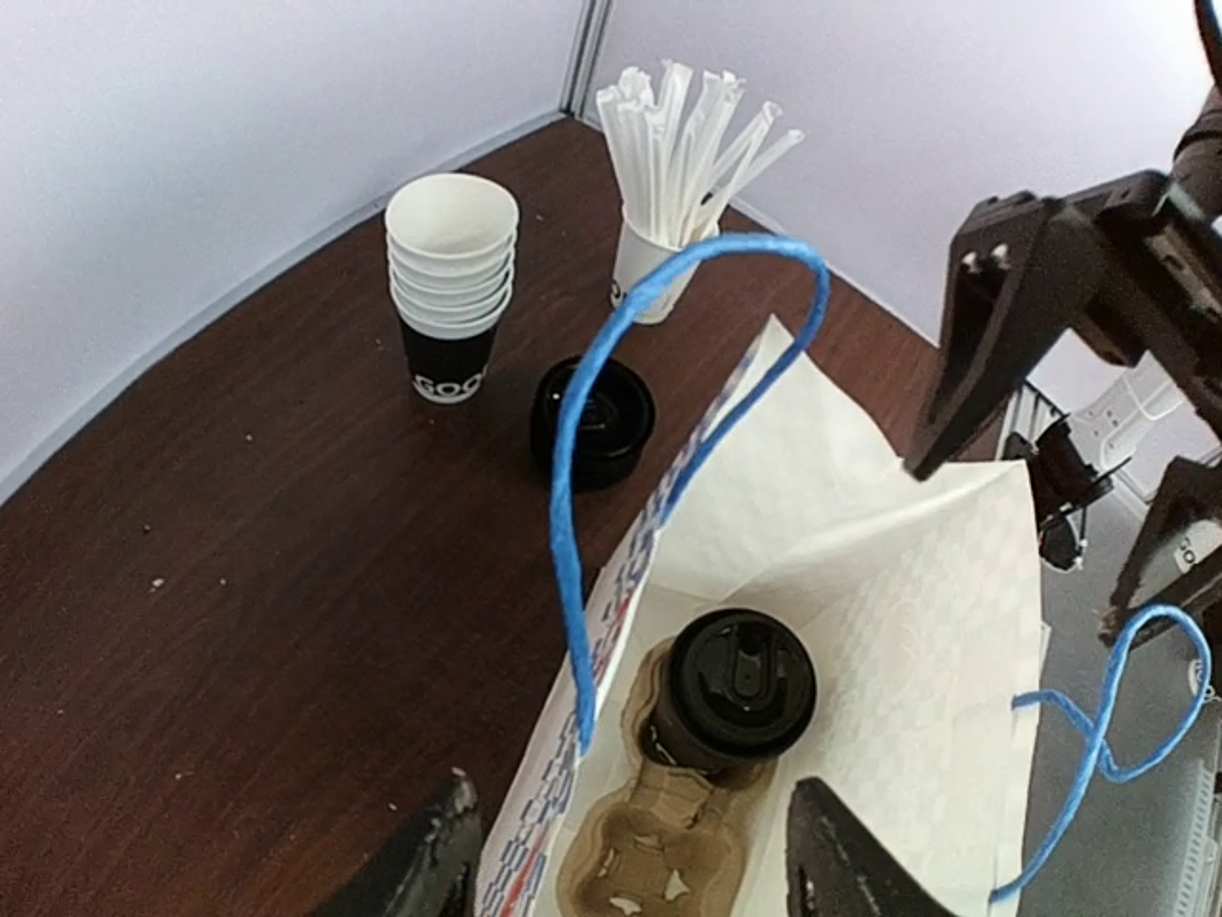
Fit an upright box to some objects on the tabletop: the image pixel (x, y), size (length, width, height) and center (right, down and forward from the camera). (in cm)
- stacked paper cup: [451, 237], [8.6, 8.4, 17.4], [-12.2, -11.6, 46.7] cm

